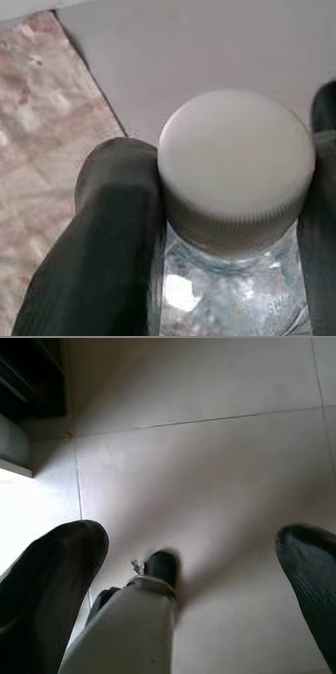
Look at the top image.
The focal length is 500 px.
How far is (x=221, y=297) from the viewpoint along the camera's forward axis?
112mm

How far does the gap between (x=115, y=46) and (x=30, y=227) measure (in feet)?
0.971

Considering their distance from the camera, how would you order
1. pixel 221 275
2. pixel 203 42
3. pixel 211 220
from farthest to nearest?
pixel 203 42, pixel 221 275, pixel 211 220

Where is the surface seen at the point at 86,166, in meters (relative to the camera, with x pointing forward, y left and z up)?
(0.096, 0.016, 0.000)

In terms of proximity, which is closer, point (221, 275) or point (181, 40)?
point (221, 275)

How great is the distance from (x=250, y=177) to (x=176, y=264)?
3.1 centimetres

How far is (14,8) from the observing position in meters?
0.601

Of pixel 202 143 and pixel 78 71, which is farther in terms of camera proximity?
pixel 78 71

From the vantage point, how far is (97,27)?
25.72 inches

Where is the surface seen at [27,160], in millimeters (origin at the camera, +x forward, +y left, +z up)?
(719, 202, 11)

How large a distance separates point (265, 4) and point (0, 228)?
0.499m

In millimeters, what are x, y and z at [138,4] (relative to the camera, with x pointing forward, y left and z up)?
(634, 38, 215)

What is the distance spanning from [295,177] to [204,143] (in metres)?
0.016

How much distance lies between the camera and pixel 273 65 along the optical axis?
61.9 centimetres

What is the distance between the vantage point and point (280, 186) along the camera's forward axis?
78mm

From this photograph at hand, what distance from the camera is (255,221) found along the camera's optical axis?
0.268 feet

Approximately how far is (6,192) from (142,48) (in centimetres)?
29.4

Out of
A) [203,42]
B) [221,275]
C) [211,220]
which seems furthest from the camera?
[203,42]

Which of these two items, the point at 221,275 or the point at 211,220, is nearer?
the point at 211,220

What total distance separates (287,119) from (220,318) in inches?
2.13

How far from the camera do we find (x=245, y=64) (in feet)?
2.053

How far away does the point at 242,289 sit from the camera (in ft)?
0.357

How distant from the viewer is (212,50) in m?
0.629
